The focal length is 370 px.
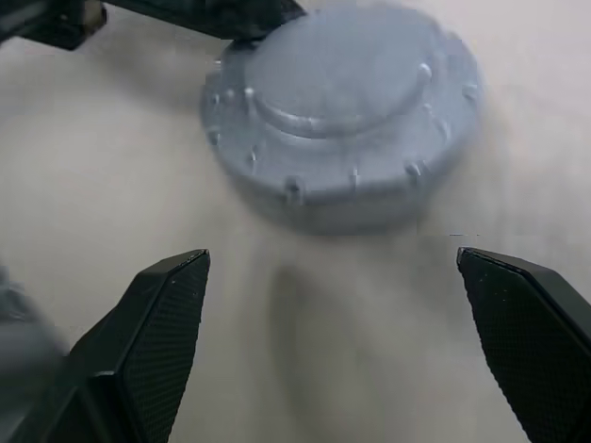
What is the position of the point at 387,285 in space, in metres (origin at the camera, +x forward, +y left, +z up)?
(0.119, -0.030, -0.020)

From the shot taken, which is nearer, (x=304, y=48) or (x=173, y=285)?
(x=173, y=285)

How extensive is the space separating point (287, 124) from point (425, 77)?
45 millimetres

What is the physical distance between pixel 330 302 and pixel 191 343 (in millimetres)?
50

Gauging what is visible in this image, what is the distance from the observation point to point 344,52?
0.389ft

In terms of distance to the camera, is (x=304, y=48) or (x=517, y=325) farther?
(x=304, y=48)

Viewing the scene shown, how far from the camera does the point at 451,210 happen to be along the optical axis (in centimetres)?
12.9

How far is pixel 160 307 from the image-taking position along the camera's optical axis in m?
0.068

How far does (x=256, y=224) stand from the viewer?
5.36 inches

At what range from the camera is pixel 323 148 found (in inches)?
4.21

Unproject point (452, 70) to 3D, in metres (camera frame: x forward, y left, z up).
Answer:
(0.116, -0.049, 0.047)

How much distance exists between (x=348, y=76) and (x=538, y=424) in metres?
0.098

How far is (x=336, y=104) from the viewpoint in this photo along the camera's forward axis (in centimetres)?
11.1

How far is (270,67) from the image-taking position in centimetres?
12.1

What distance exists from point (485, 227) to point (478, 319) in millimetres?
46

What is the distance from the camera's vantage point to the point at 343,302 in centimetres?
11.9

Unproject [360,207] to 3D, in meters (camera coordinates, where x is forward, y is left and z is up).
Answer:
(0.110, -0.019, 0.004)

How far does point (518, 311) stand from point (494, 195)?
0.223 ft

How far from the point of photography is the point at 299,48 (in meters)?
0.122

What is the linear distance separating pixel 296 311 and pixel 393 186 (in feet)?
0.164

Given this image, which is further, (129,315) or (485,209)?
(485,209)
